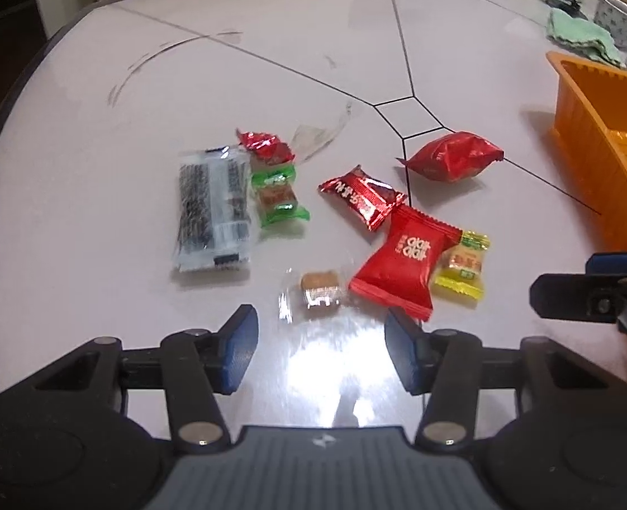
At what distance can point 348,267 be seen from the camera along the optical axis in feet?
0.839

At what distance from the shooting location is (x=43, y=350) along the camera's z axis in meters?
0.208

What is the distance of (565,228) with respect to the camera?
0.284 meters

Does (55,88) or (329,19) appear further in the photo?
(329,19)

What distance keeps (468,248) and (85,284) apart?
24.2 cm

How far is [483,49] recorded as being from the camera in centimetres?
41.9

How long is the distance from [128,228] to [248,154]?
0.315 feet

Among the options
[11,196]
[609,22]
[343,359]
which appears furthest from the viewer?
[609,22]

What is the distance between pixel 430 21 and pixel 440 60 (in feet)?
0.316

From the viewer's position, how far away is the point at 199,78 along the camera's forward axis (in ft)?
1.133

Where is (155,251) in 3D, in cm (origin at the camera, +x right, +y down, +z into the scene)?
(-10.0, -0.1, 25.1)

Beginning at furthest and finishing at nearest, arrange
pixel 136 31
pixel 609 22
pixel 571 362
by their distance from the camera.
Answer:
pixel 609 22
pixel 136 31
pixel 571 362

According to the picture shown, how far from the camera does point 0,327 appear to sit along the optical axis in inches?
8.30

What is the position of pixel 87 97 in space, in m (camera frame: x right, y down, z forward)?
(-0.212, -0.141, 0.327)

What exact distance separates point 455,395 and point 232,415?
0.159 metres

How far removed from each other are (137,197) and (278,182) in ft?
0.330

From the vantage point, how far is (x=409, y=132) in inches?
12.80

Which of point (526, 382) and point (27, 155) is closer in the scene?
point (526, 382)

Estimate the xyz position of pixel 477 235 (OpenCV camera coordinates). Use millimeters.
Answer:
(107, -11, 257)

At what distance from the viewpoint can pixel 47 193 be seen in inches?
10.52

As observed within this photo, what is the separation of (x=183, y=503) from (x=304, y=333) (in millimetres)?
184

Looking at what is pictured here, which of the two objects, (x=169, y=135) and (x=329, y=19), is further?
(x=329, y=19)

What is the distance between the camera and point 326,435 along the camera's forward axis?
6.4cm
